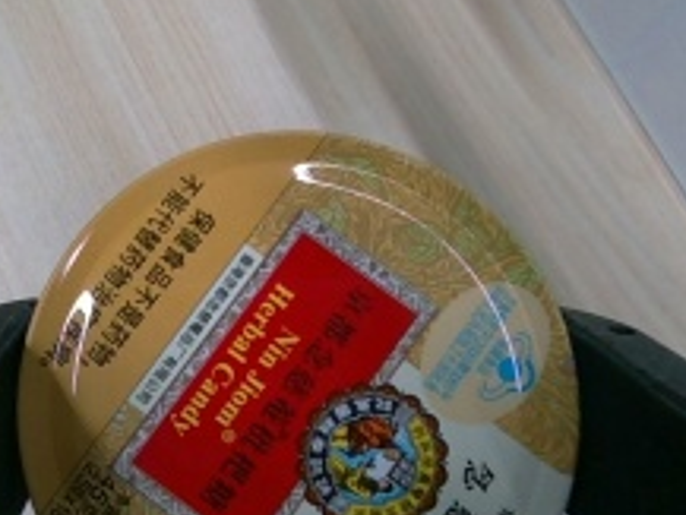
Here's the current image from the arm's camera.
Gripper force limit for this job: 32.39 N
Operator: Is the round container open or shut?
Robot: It looks shut.
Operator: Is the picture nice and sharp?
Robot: No, it looks rather soft and low in resolution, though the larger lettering can still be read.
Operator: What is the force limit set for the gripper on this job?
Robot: The gripper force limit is 32.39 N.
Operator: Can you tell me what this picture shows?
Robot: A round, gold-coloured tin of Nin Jiom Herbal Candy with a red label sits between two dark gripper fingers, with a pale wood-grain surface behind it.
Operator: Guess how far the tin at pixel [298, 399] is from the lens. (Unit: inches)
Robot: around 2.9 in
